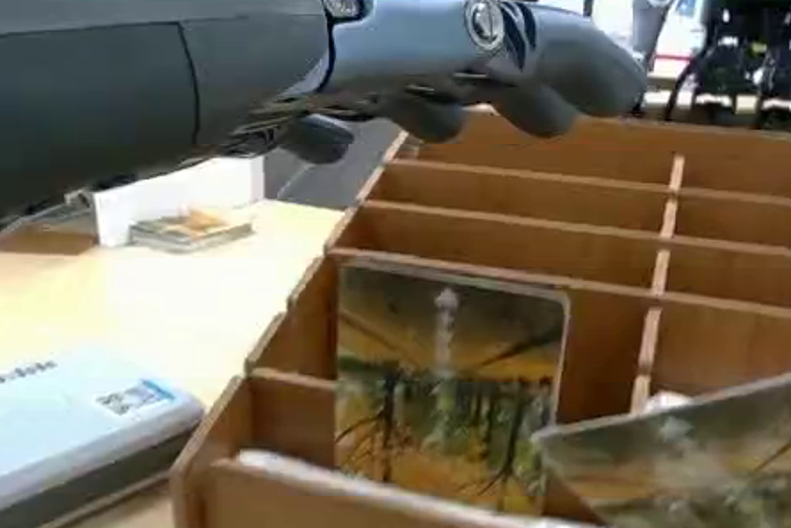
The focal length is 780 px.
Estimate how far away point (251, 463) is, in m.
0.19
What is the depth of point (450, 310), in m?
0.17
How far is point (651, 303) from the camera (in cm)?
20.0
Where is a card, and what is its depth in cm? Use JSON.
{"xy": [452, 340], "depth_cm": 17.2}
